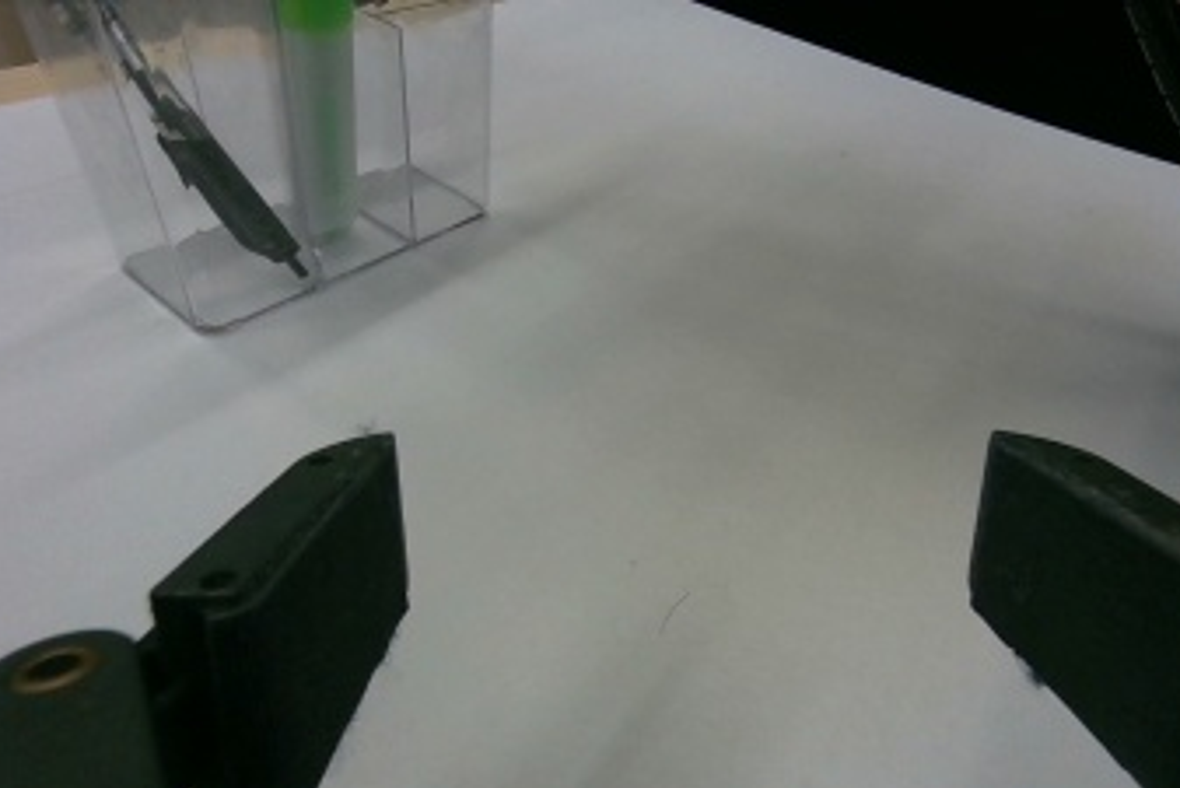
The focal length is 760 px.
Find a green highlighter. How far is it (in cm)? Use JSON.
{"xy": [306, 40], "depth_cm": 21.6}
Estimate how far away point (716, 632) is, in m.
0.189
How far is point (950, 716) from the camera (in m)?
0.180
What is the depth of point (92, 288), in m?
0.254
